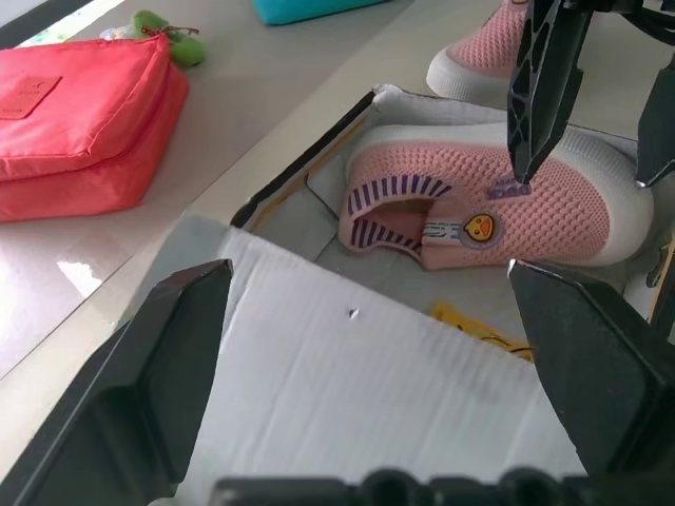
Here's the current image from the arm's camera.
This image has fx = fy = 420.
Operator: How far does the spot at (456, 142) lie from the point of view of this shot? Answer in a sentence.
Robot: In camera coordinates, the spot at (456, 142) has a depth of 9.0 in.
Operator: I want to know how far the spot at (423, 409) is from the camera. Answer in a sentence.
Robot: The distance between the lens and the spot at (423, 409) is 6.0 in.
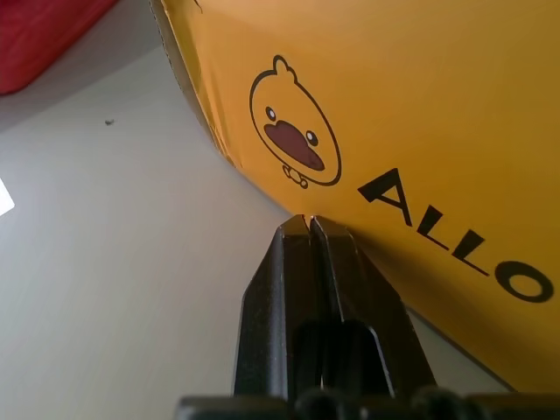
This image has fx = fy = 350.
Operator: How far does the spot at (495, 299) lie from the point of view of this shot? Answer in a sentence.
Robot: In camera coordinates, the spot at (495, 299) has a depth of 2.7 in.
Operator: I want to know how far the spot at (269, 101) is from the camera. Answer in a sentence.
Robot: The distance between the lens and the spot at (269, 101) is 3.4 in.
